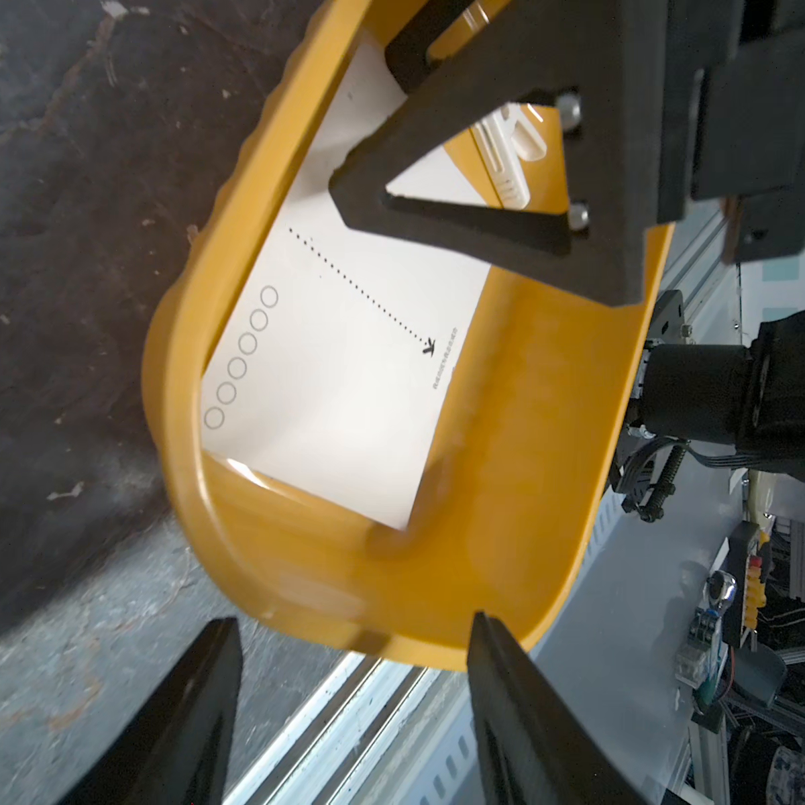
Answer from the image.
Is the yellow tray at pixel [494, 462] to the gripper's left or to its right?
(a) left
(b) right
b
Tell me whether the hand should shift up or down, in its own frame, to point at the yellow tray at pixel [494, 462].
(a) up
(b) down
b
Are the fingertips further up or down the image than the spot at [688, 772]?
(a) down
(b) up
b
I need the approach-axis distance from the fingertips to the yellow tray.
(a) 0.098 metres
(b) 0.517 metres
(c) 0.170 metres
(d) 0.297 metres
a
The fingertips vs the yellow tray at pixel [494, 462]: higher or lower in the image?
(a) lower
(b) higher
a
